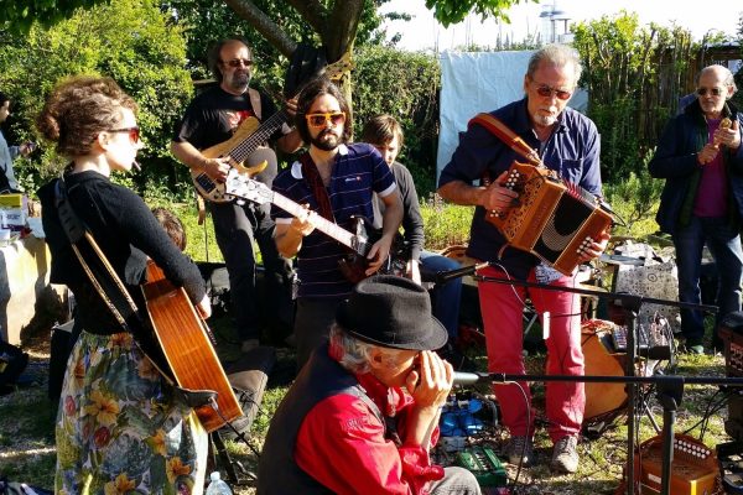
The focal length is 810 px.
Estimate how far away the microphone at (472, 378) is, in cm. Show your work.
Edges: (453, 374), (488, 378)
Actual span across the view ≈ 9.9 cm
Apparent span = √((488 − 453)² + (378 − 374)²) = 35 px
Distance = focal length × actual span ÷ apparent span = 810 × 9.9 ÷ 35 = 229.1 cm
